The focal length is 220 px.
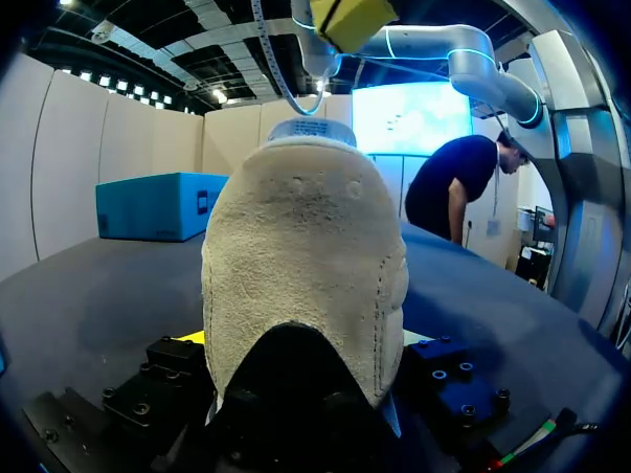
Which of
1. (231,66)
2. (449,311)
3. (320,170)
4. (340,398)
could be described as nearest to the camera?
(340,398)

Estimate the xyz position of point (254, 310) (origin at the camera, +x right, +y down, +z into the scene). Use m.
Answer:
(-0.020, 0.024, 0.067)

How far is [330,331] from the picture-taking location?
0.221 ft

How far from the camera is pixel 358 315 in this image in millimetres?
71

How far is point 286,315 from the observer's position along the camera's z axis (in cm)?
6.7

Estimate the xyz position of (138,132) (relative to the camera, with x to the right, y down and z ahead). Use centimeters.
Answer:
(-184.1, -112.1, 157.6)

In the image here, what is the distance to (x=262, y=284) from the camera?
6.9cm

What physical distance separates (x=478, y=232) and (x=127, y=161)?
3.901m

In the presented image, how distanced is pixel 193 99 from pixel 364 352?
692.9 centimetres

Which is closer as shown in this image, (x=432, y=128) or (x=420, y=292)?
(x=420, y=292)

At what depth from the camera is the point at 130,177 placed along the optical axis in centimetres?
162.8

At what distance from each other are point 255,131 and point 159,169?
4.010 feet

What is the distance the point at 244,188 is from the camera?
0.074 metres

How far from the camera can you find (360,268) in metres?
0.074

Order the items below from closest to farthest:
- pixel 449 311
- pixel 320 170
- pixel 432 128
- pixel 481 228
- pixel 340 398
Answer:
pixel 340 398 < pixel 320 170 < pixel 449 311 < pixel 432 128 < pixel 481 228

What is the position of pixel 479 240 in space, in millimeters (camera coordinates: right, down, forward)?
(1939, 28, 2086)

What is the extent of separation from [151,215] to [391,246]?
1.555ft

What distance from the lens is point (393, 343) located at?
0.251ft

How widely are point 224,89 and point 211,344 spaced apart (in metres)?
6.479

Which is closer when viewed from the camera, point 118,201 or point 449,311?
point 449,311

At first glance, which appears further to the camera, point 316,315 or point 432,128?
point 432,128

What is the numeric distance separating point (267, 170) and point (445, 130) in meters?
1.769

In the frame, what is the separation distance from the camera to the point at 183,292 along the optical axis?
20.5 cm
